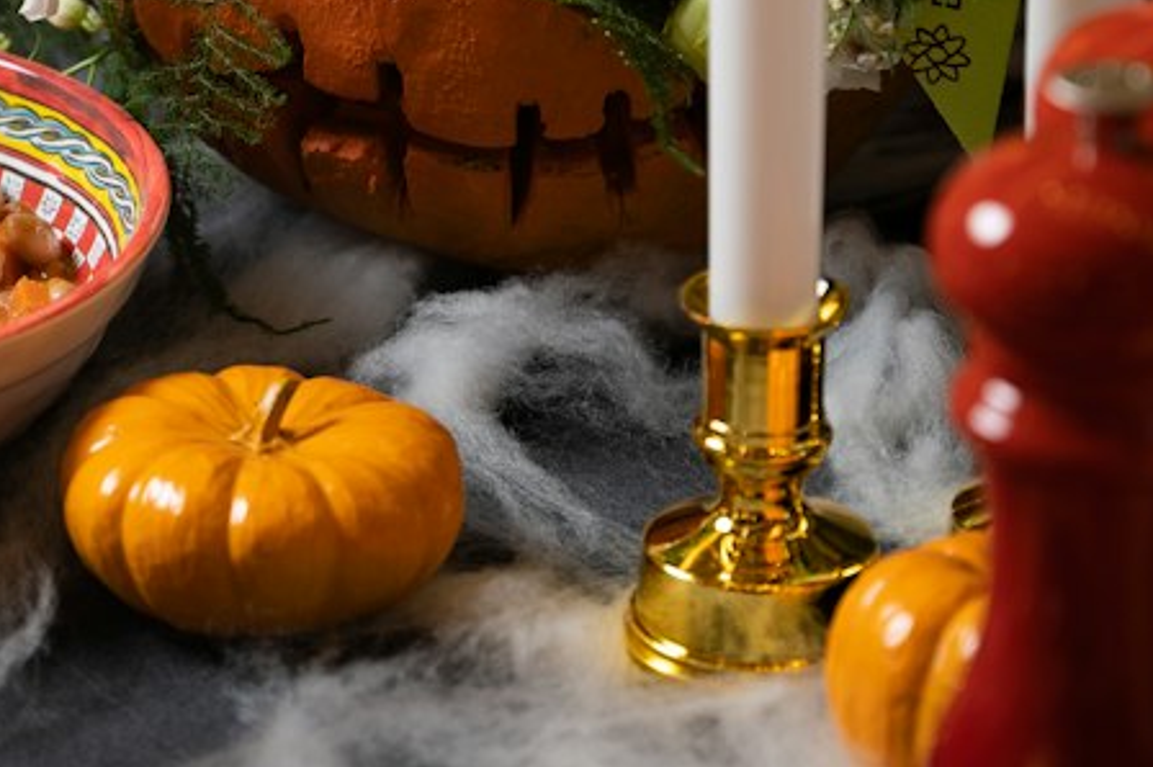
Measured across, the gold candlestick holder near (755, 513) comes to 5 centimetres.
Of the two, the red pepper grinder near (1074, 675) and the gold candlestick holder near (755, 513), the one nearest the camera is the red pepper grinder.
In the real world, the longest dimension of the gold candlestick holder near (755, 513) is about 8 centimetres.
